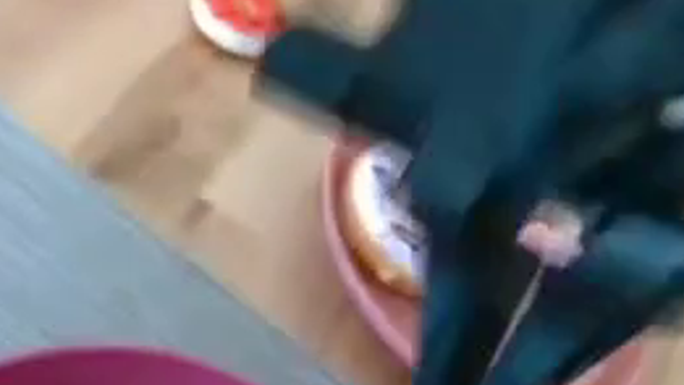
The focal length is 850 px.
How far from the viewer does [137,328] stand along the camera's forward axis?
1.144 feet

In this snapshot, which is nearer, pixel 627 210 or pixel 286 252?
pixel 627 210

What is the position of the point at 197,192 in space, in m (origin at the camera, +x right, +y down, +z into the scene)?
(-0.066, 0.001, 0.403)

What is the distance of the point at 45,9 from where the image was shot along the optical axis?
1.404 feet

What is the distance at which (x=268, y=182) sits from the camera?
0.424m

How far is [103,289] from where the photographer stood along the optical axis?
353mm

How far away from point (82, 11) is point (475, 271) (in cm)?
29.2

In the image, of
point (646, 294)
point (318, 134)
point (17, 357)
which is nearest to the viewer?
point (646, 294)

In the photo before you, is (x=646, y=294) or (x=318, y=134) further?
(x=318, y=134)

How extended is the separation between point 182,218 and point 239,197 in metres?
0.033

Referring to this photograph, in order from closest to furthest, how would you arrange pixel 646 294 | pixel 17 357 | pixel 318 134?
pixel 646 294
pixel 17 357
pixel 318 134

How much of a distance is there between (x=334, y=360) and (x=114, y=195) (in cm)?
12.1

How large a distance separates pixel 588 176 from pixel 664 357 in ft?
1.038

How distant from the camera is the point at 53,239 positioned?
0.357 metres

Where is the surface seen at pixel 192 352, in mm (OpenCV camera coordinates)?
(-62, 67, 352)

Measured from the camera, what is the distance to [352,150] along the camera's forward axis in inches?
17.15

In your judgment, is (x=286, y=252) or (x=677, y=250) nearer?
(x=677, y=250)

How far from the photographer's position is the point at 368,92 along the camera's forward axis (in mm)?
224

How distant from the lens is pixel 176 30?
1.501ft

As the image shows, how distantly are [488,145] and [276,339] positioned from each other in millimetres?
198

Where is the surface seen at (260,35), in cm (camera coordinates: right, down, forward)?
(-4.2, -8.1, 46.2)

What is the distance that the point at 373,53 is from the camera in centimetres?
22.6

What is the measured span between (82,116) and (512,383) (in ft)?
0.859
